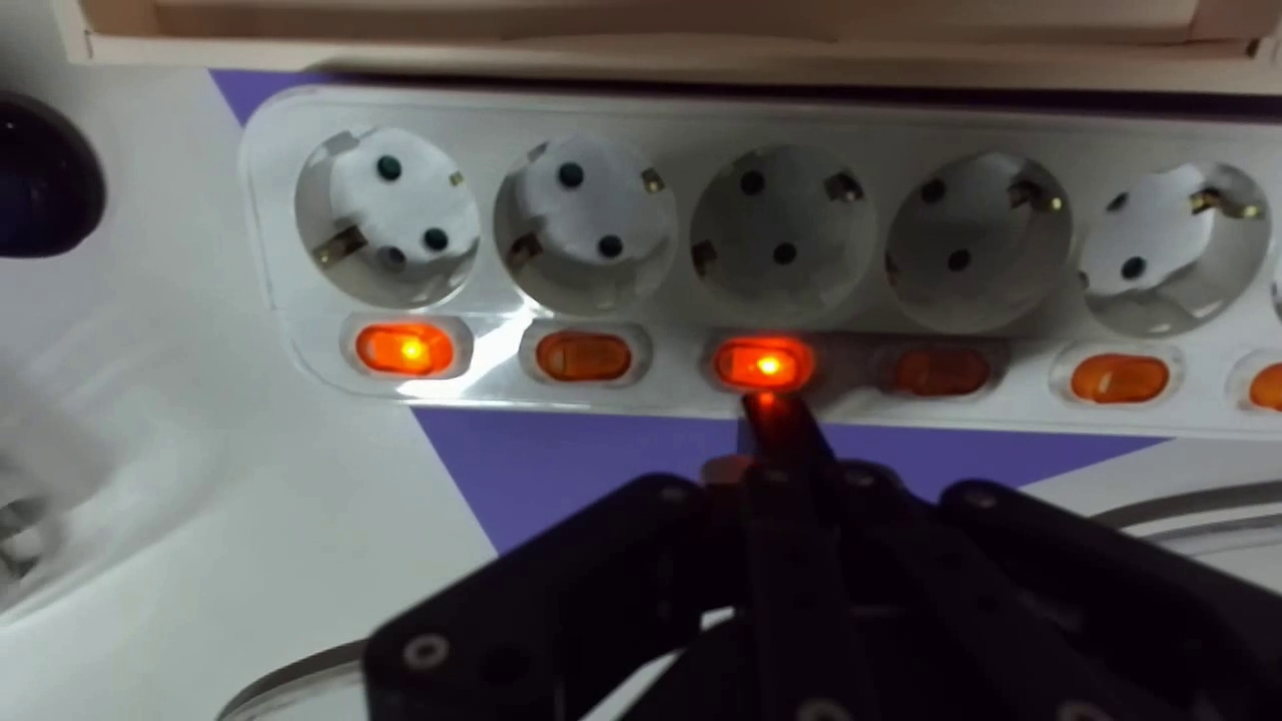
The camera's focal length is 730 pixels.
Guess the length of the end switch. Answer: 2.4 cm
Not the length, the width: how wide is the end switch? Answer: 1.3 cm
